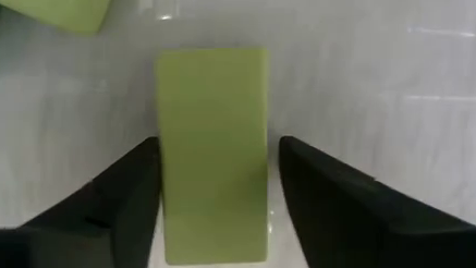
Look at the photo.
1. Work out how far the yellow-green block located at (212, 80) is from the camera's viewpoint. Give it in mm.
92 mm
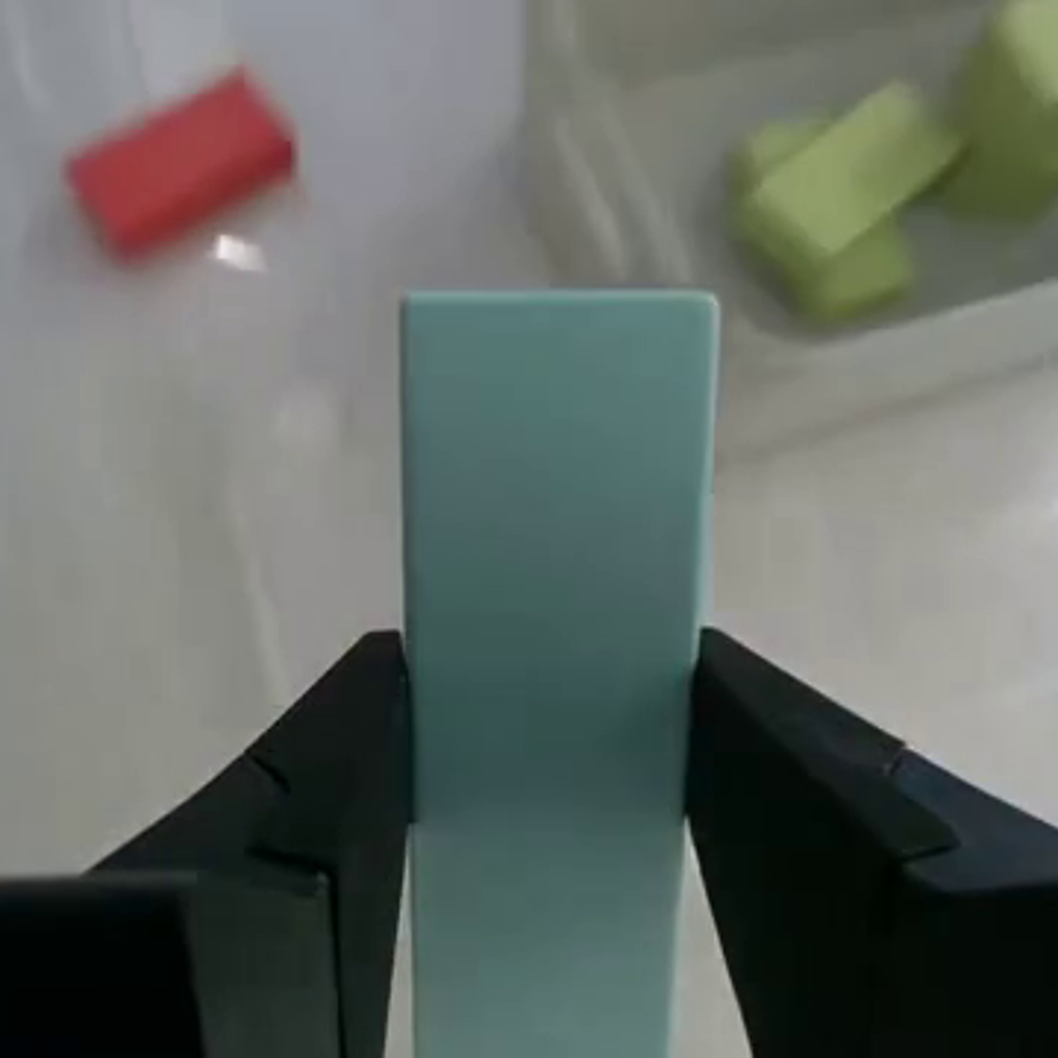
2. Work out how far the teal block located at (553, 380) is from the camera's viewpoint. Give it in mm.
91 mm
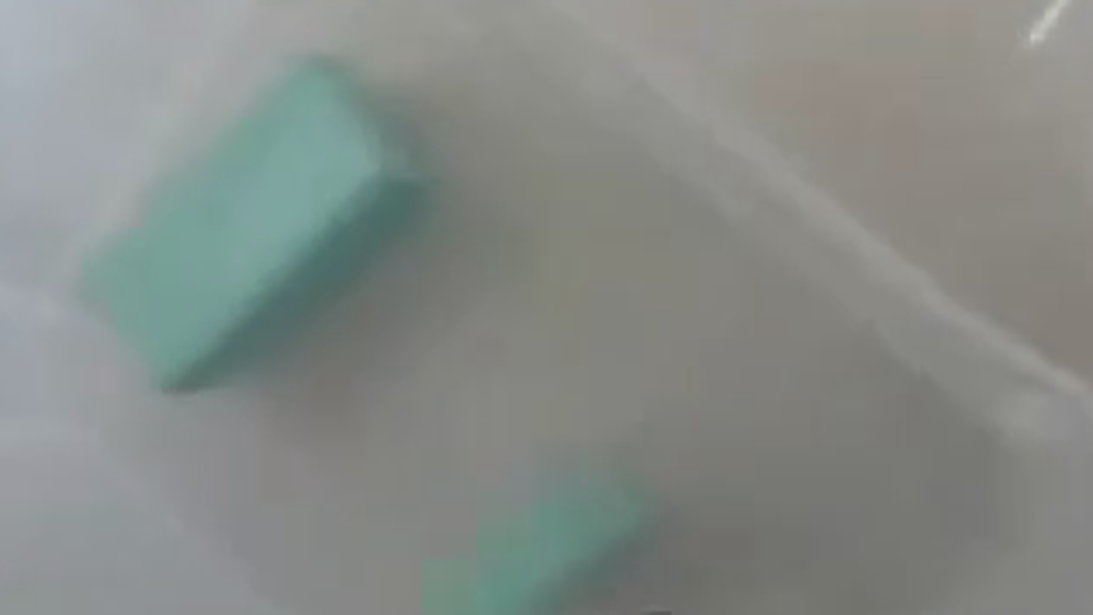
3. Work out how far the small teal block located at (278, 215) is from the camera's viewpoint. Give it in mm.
200 mm
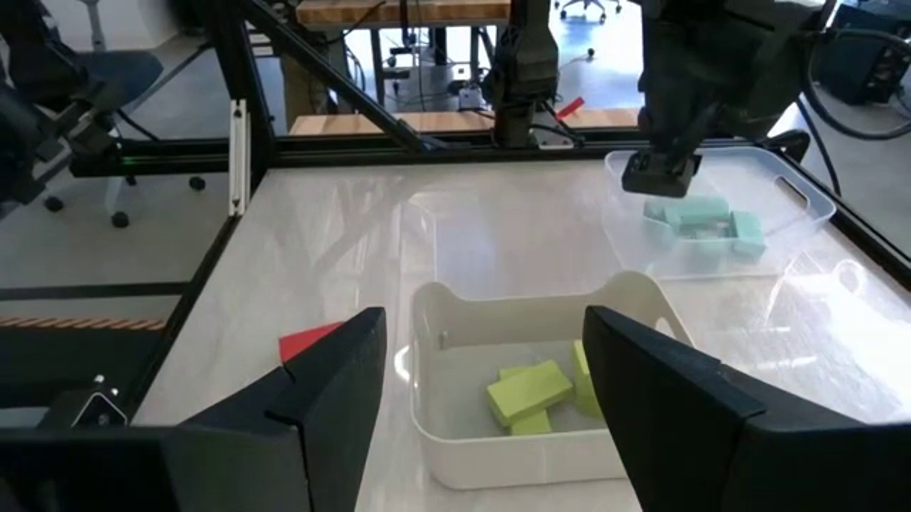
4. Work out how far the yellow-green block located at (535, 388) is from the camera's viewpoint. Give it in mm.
347 mm
